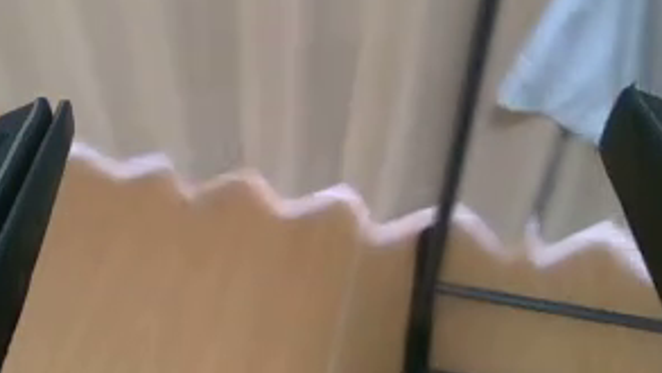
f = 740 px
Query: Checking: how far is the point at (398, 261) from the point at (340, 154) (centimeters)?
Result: about 21.2 centimeters
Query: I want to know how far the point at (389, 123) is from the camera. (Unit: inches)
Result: about 46.4 inches
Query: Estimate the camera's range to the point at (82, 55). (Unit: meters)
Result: about 1.227 meters
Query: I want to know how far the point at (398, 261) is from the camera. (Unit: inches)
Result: about 49.5 inches
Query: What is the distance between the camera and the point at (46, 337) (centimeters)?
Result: about 115.5 centimeters
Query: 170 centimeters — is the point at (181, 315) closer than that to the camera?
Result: yes
